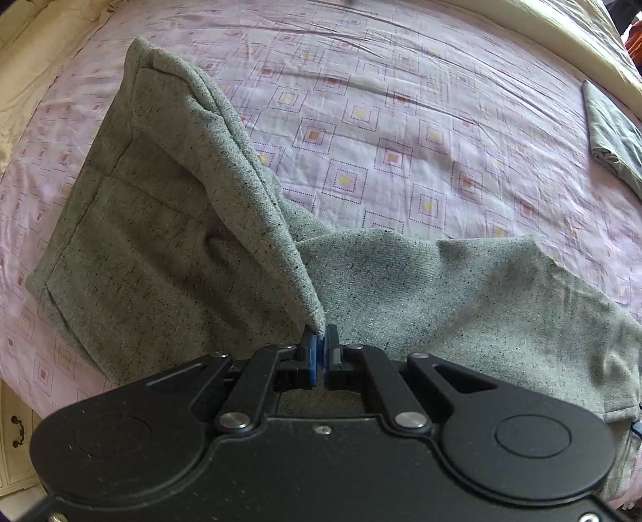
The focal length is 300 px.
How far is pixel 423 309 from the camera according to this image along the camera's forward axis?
0.20m

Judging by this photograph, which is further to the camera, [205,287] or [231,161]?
[205,287]

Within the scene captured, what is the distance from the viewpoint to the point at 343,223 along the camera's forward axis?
257mm

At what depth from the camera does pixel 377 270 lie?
210mm

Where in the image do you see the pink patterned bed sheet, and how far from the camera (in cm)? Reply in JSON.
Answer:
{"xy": [401, 121], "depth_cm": 29.0}

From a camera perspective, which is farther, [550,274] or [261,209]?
[550,274]

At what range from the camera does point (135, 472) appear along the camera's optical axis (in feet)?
0.12

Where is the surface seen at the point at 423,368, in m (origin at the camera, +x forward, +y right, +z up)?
(0.087, 0.032, -0.034)

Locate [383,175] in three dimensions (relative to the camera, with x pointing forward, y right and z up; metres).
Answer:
(0.272, 0.056, 0.082)

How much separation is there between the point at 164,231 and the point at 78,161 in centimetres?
21.4

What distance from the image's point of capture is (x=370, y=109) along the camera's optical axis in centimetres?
29.3

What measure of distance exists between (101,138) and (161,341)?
20.2 cm

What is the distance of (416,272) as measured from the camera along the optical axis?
0.21 m

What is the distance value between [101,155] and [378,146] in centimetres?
28.0

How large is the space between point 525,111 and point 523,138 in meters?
0.06

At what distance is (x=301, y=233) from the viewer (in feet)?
0.73

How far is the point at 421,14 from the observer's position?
36.6 cm

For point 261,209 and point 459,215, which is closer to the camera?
point 261,209
